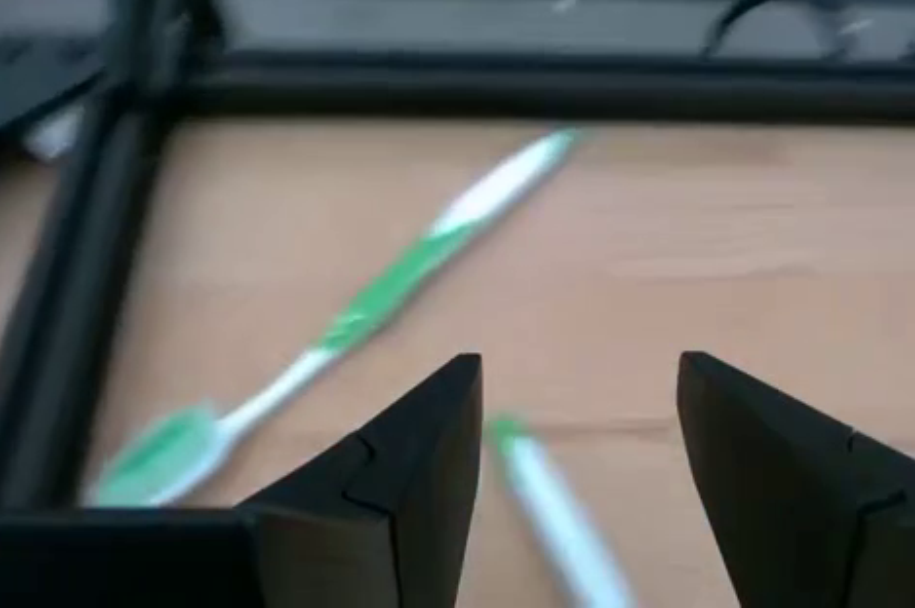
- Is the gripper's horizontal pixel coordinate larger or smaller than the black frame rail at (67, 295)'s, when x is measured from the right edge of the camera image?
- smaller
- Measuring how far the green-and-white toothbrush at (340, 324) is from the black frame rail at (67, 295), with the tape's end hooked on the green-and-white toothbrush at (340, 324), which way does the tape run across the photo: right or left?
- left
